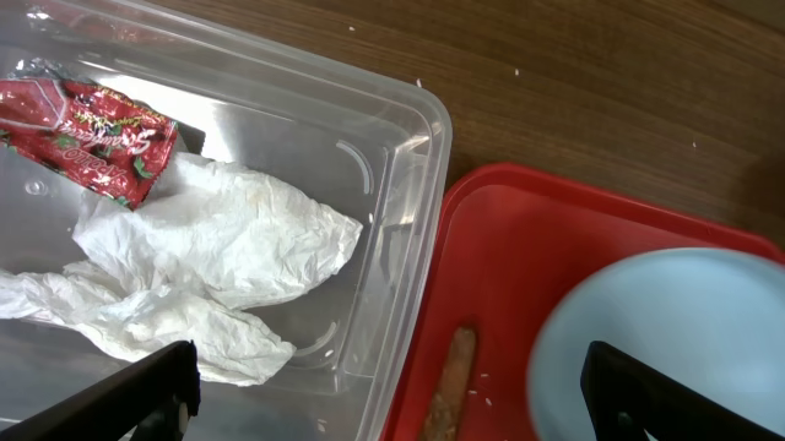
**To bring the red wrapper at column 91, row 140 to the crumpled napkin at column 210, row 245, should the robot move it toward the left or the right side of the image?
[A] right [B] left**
[A]

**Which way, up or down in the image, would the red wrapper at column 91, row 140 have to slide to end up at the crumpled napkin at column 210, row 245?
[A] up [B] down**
[B]

